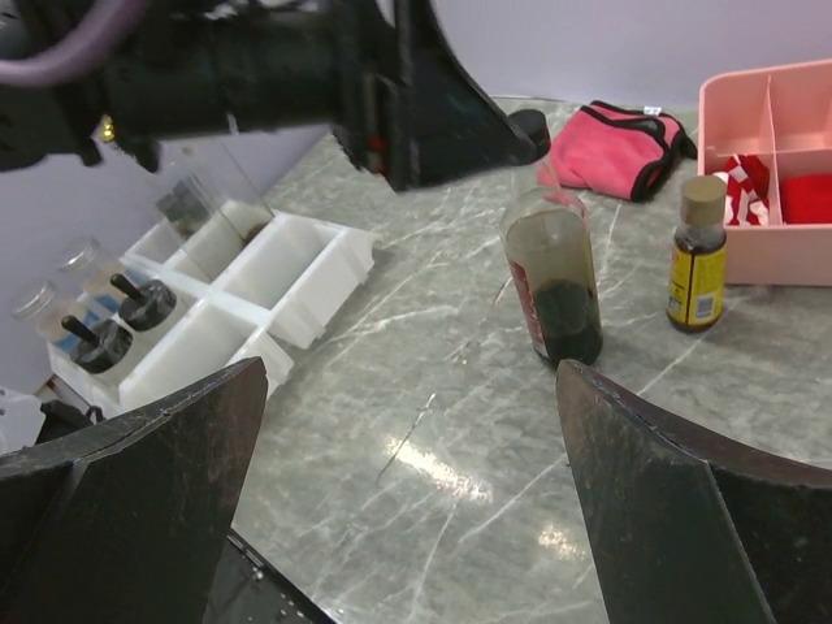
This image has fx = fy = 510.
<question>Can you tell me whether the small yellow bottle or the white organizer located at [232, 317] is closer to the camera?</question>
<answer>the small yellow bottle</answer>
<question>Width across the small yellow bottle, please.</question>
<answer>3.9 centimetres</answer>
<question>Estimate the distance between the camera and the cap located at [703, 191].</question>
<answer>36.0 centimetres</answer>
